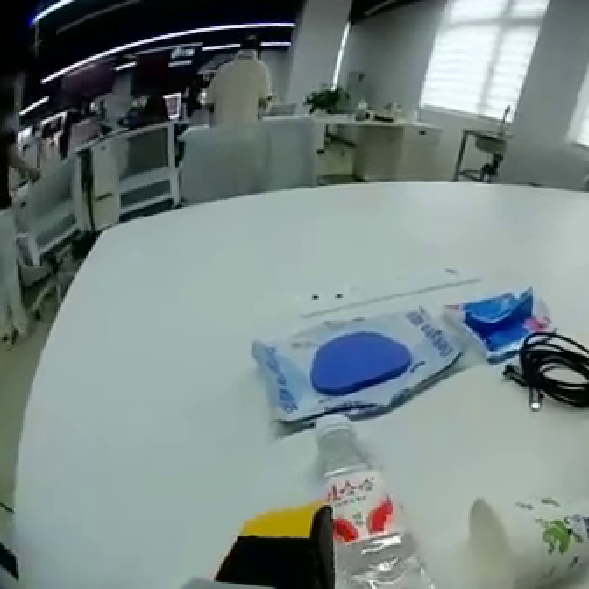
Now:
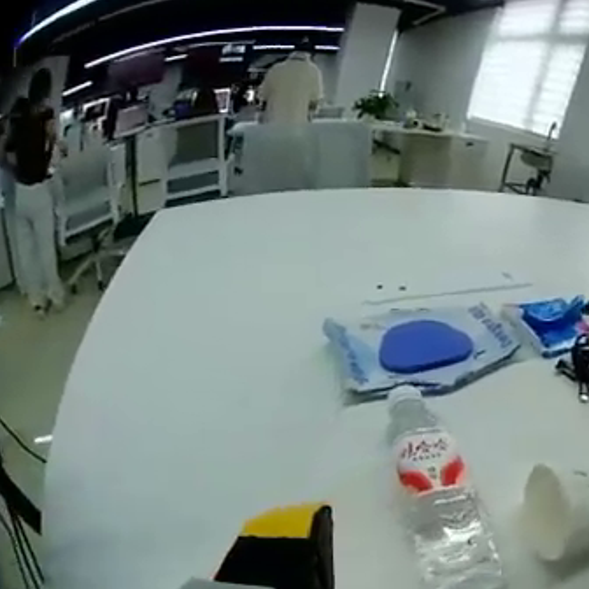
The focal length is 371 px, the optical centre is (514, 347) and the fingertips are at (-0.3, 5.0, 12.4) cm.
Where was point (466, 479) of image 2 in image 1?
[395, 522]
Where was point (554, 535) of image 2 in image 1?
[502, 575]
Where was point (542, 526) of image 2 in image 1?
[489, 564]
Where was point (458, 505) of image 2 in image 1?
[388, 553]
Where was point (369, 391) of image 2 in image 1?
[298, 420]
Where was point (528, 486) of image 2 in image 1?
[471, 519]
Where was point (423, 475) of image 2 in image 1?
[348, 523]
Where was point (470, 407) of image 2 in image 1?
[409, 428]
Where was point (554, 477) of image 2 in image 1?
[495, 516]
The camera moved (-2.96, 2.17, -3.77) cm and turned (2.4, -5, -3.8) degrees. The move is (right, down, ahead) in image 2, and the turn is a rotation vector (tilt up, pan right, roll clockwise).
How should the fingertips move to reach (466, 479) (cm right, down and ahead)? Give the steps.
Same point in image 1: (395, 522)
Lens distortion: too large to triangulate
Depth by eye ≈ 23.9 cm
Right of the camera ≈ -3.3 cm
Down from the camera ≈ 8.9 cm
From the fingertips = (right, down, depth) - fingertips = (-3.3, 8.9, 23.9) - (-0.3, 5.0, 12.4) = (-3.0, 3.9, 11.5) cm
Is that point where the fingertips would close? no
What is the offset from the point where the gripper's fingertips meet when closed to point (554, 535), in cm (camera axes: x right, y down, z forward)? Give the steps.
Same point in image 1: (502, 575)
Lens distortion: too large to triangulate
Depth by eye ≈ 24.1 cm
Right of the camera ≈ 2.9 cm
Down from the camera ≈ 13.5 cm
From the fingertips = (right, down, depth) - fingertips = (2.9, 13.5, 24.1) - (-0.3, 5.0, 12.4) = (3.2, 8.5, 11.7) cm
Is that point where the fingertips would close? no
